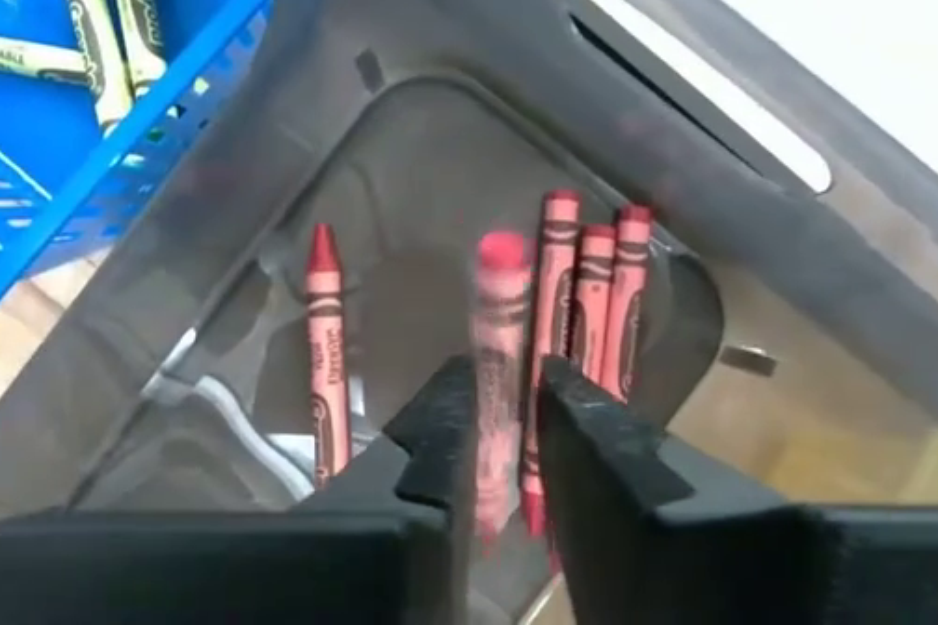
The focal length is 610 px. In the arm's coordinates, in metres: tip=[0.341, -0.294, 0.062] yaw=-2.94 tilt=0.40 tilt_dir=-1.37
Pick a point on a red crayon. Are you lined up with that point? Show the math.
Red crayon: pixel (324, 279)
Where the gripper would land: (498, 362)
Offset right in the picture ≈ -0.045 m
Offset up in the picture ≈ 0.023 m
Picture right, in the arm's axes = (cos(yaw), sin(yaw)) = (cos(-2.94), sin(-2.94)) = (-0.980, -0.200)
Picture up, in the arm's axes = (-sin(yaw), cos(yaw)) = (0.200, -0.980)
Move = offset right · picture right + offset up · picture up = -0.045 · (-0.980, -0.200) + 0.023 · (0.200, -0.980) = (0.049, -0.014) m
New position = tip + move = (0.341, -0.294) + (0.049, -0.014) = (0.390, -0.308) m
Length of the move = √(0.049² + (-0.014)²) = 0.051 m
Lined up (within 0.02 m)? 0.051 ≥ 0.02, so no
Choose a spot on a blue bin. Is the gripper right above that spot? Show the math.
Blue bin: pixel (2, 186)
Where the gripper would land: (498, 362)
Offset right in the picture ≈ -0.125 m
Offset up in the picture ≈ 0.045 m
Picture right, in the arm's axes = (cos(yaw), sin(yaw)) = (cos(-2.94), sin(-2.94)) = (-0.980, -0.200)
Picture up, in the arm's axes = (-sin(yaw), cos(yaw)) = (0.200, -0.980)
Move = offset right · picture right + offset up · picture up = -0.125 · (-0.980, -0.200) + 0.045 · (0.200, -0.980) = (0.132, -0.019) m
New position = tip + move = (0.341, -0.294) + (0.132, -0.019) = (0.473, -0.313) m
Length of the move = √(0.132² + (-0.019)²) = 0.133 m
Lined up (within 0.02 m)? 0.133 ≥ 0.02, so no
